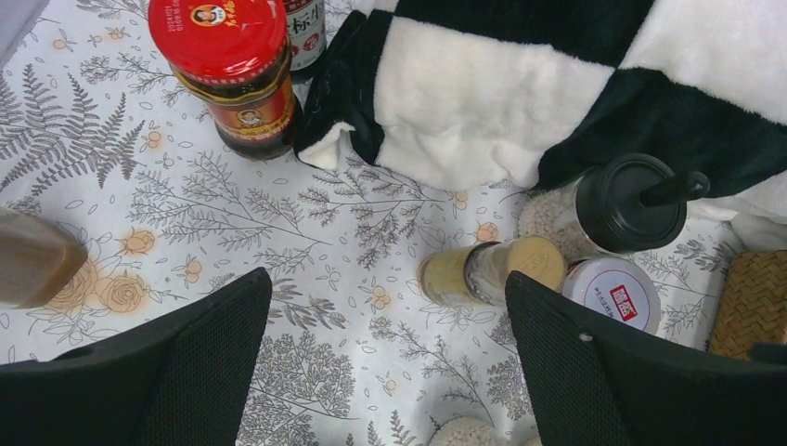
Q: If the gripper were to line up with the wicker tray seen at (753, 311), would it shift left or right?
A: Confirmed: right.
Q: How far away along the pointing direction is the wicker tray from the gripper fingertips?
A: That'd be 0.073 meters.
